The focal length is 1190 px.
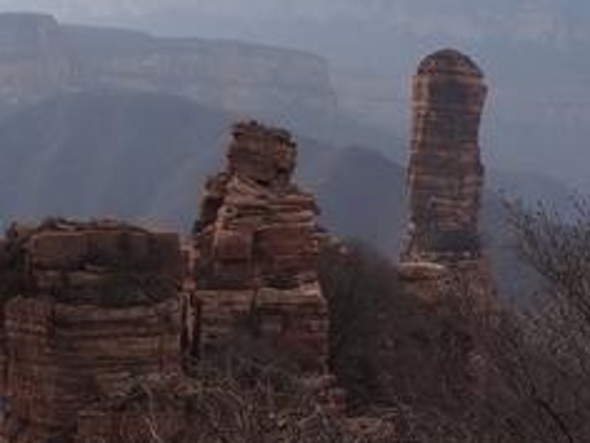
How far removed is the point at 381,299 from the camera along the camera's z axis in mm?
25488

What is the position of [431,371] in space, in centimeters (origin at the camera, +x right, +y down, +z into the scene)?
(260, 288, 2298)

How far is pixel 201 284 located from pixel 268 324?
1.78 m

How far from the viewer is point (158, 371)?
1820 centimetres

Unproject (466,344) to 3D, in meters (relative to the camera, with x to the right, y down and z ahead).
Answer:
(3.45, 2.48, 24.25)

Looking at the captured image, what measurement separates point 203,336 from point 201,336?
77 mm

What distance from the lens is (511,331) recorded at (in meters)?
15.8

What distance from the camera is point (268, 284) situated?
2149 centimetres

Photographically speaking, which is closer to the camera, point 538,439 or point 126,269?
point 538,439

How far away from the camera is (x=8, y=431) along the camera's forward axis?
742 inches

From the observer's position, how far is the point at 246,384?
1847cm

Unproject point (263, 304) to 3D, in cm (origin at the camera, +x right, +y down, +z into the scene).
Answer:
(-55, 142, 2046)

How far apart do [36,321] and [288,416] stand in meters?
6.69

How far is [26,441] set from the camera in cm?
1832

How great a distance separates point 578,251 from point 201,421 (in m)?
4.84

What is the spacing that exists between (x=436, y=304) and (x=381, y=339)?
65.4 inches

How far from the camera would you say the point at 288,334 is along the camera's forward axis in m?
20.4

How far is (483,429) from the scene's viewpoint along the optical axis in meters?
14.8

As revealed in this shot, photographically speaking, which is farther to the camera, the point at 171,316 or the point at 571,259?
the point at 171,316

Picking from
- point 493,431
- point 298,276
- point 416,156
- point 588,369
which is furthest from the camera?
point 416,156

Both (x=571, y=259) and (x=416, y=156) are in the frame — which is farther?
(x=416, y=156)

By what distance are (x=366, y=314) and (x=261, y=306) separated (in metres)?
4.98

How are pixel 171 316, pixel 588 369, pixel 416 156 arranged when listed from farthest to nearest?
pixel 416 156 → pixel 171 316 → pixel 588 369
